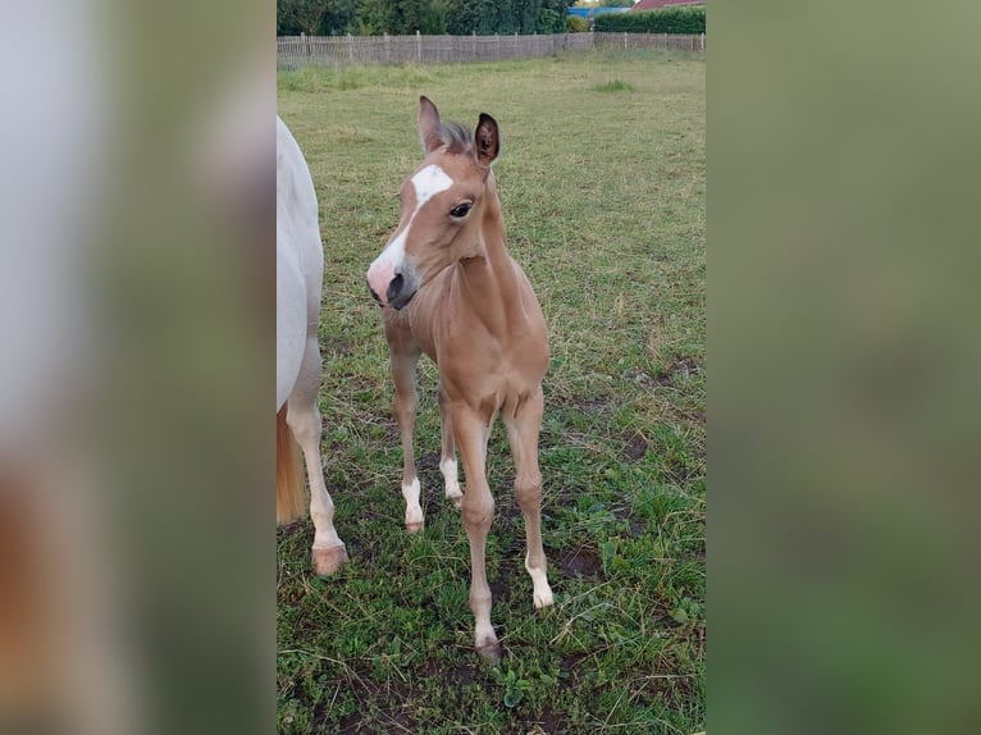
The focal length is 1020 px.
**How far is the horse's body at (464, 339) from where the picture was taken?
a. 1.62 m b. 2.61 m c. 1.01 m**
b. 2.61 m

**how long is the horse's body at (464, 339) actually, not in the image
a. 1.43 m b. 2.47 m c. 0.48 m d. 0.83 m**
a. 1.43 m

